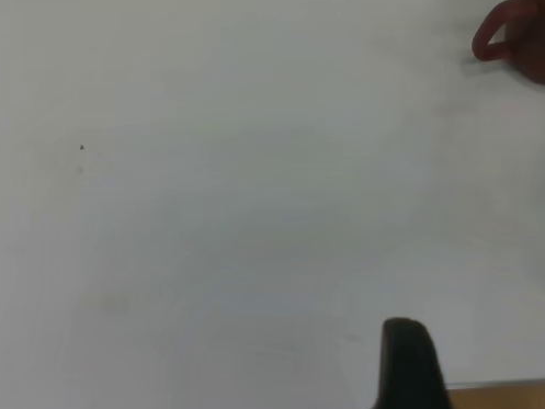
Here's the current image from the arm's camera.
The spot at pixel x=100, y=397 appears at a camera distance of eighteen inches.
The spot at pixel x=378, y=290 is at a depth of nineteen inches.
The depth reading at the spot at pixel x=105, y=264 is twenty inches.
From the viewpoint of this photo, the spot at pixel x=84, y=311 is nineteen inches away.
